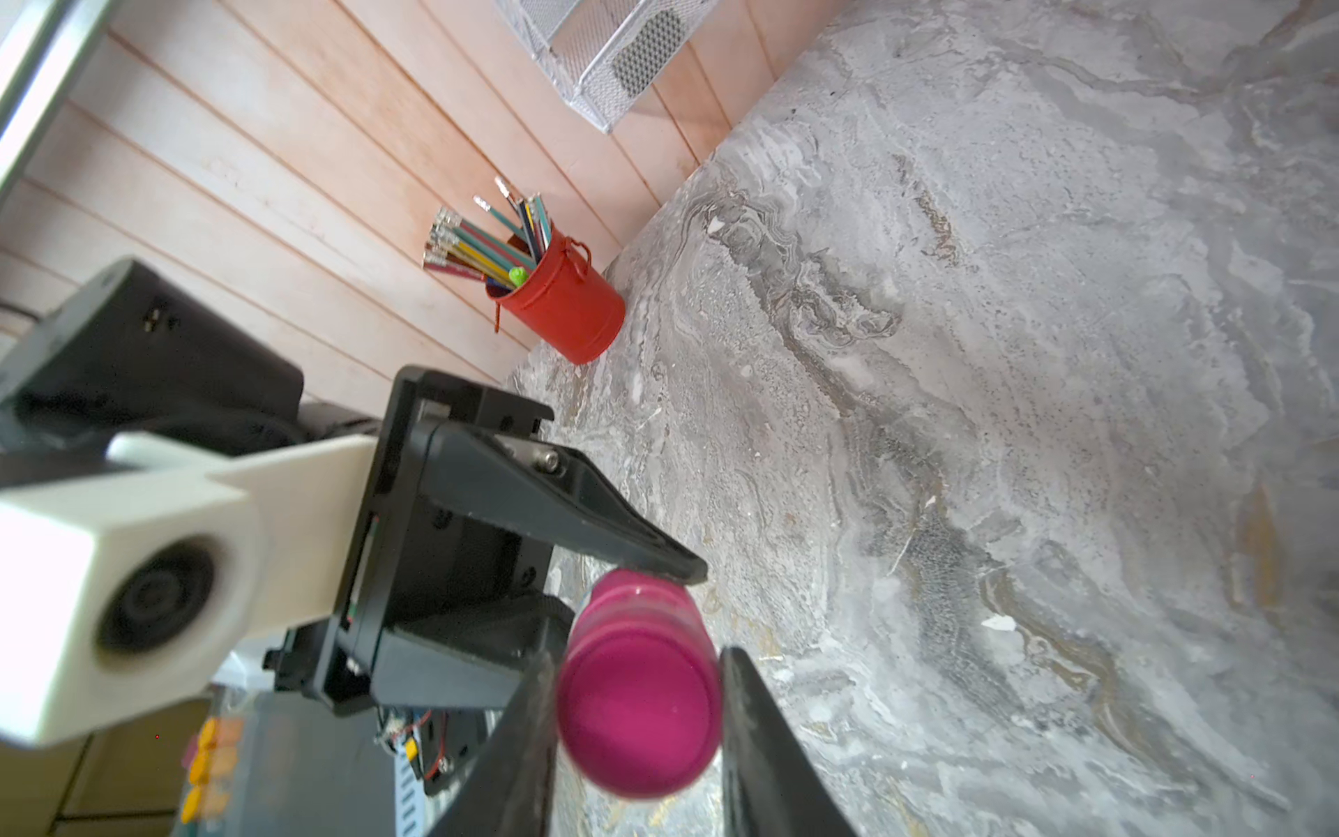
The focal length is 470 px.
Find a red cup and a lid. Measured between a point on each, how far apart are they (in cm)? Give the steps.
Red cup: at (562, 304), depth ≈ 46.6 cm
Lid: at (637, 717), depth ≈ 8.5 cm
Difference across the image ≈ 17.2 cm
Depth difference = 46.6 - 8.5 = 38.1 cm
Straight-line distance = sqrt(difference across the image^2 + depth difference^2) = sqrt(17.2^2 + 38.1^2) = 41.8 cm
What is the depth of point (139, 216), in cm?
44.5
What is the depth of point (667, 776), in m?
0.085
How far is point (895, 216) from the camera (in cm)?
36.1
